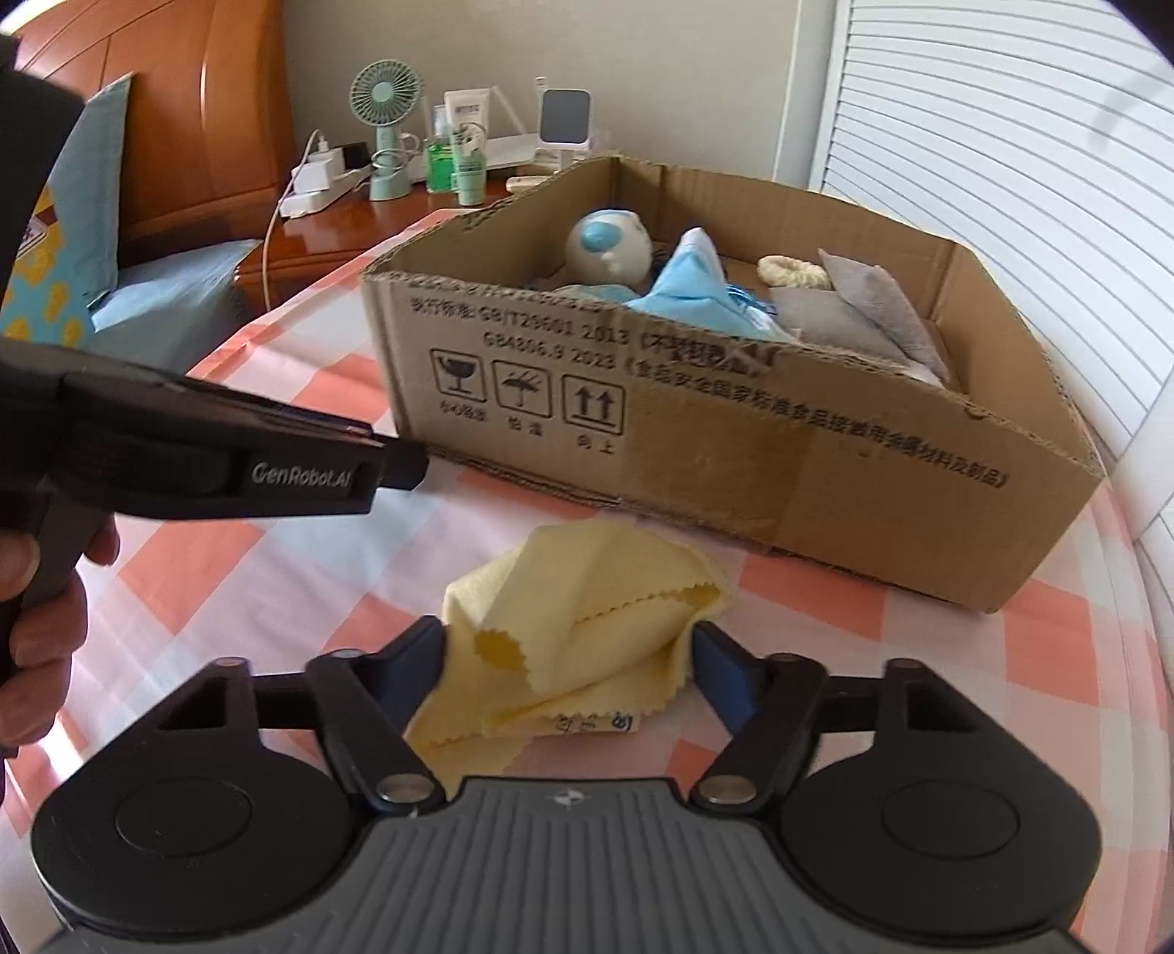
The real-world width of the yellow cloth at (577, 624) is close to 4.7 centimetres.
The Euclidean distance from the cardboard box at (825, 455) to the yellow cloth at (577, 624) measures 8.6 centimetres.
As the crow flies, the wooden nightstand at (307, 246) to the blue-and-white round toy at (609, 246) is 48.4 centimetres.
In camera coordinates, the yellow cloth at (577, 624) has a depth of 12.7 centimetres.
